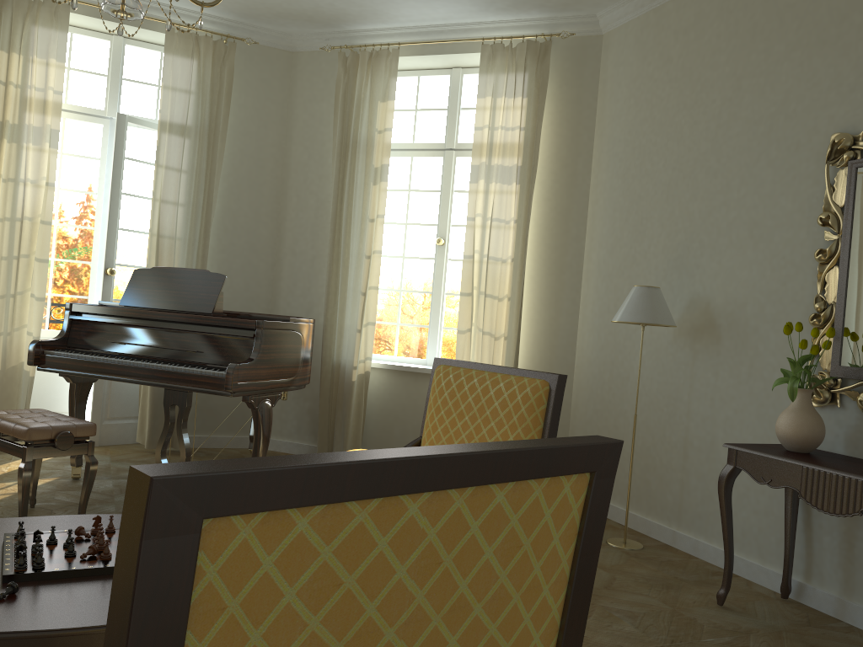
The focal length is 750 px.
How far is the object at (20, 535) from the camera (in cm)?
203.9
